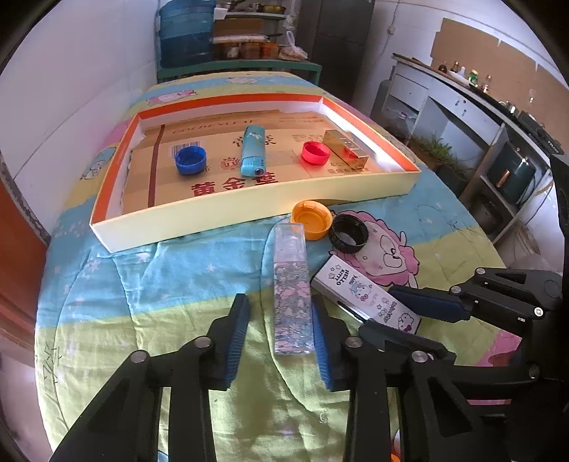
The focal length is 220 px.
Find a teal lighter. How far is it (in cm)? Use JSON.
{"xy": [252, 151], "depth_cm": 19.6}
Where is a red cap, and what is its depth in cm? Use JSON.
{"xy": [315, 152], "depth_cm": 22.7}
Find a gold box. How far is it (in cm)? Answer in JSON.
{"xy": [345, 149], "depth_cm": 22.4}
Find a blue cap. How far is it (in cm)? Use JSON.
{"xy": [190, 160], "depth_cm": 19.0}
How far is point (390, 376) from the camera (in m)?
0.06
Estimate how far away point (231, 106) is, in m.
0.28
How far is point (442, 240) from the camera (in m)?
0.18
